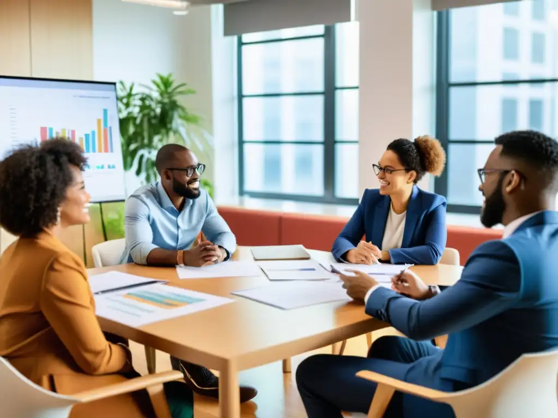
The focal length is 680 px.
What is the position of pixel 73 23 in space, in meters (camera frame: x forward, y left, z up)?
(5.41, 1.63, 1.47)

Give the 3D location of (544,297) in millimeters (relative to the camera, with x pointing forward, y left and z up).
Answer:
(1751, -681, -229)

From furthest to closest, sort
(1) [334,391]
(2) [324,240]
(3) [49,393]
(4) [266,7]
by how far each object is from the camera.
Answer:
(4) [266,7]
(2) [324,240]
(1) [334,391]
(3) [49,393]

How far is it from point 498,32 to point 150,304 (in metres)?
4.15

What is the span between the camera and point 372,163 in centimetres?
533

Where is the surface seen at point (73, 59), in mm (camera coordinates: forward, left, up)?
(5410, 1633, 1192)

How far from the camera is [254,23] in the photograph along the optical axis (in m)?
6.45

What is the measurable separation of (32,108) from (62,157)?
3187 millimetres

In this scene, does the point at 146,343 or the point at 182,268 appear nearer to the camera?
the point at 146,343

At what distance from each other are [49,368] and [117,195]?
362cm

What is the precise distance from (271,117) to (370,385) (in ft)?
16.9

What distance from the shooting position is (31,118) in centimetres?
488

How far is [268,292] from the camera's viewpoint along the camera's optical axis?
2.42m

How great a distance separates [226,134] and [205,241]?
4.22 metres

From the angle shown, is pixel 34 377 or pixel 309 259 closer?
pixel 34 377

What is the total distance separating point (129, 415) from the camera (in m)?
1.97

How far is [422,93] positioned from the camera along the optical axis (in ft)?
17.4

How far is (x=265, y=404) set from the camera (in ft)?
11.3

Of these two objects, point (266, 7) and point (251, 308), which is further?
point (266, 7)

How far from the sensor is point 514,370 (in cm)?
161

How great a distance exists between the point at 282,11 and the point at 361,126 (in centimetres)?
156

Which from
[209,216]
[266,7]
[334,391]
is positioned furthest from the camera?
[266,7]

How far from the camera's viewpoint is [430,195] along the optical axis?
332cm
